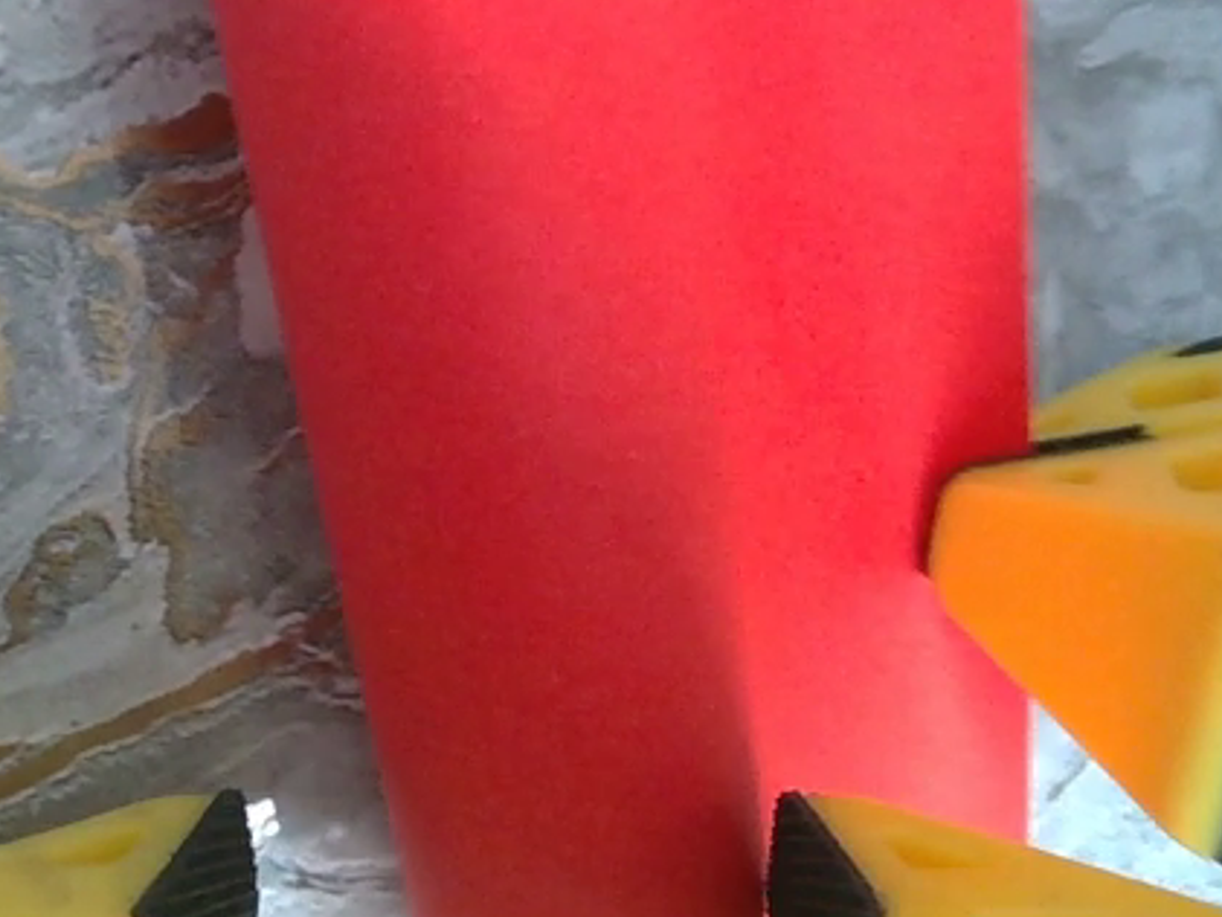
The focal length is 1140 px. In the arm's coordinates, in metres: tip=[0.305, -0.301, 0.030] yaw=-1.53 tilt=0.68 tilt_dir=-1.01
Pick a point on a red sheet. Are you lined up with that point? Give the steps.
Red sheet: pixel (628, 33)
Going straight down, the gripper lands at: (484, 836)
Error right in the image ≈ 0.011 m
Error up in the image ≈ 0.066 m
Image right, in the arm's axes = (cos(yaw), sin(yaw)) = (cos(-1.53), sin(-1.53)) = (0.041, -0.999)
Image up, in the arm's axes = (-sin(yaw), cos(yaw)) = (0.999, 0.041)
Move = error right · image right + error up · image up = 0.011 · (0.041, -0.999) + 0.066 · (0.999, 0.041) = (0.066, -0.008) m
Target = tip + move = (0.305, -0.301) + (0.066, -0.008) = (0.371, -0.309) m
Distance to move = √(0.066² + (-0.008)²) = 0.066 m
Lined up (within 0.02 m)? 0.066 ≥ 0.02, so no
